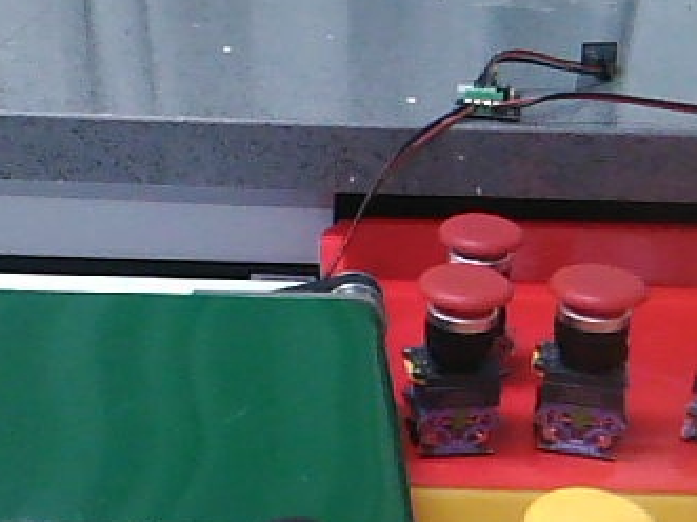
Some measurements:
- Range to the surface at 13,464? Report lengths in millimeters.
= 305
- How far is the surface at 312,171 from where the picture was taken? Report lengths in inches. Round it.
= 22
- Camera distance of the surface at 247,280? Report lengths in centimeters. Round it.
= 60
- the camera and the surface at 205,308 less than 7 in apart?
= no
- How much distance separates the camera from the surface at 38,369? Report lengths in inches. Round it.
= 14
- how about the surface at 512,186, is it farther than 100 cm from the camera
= no
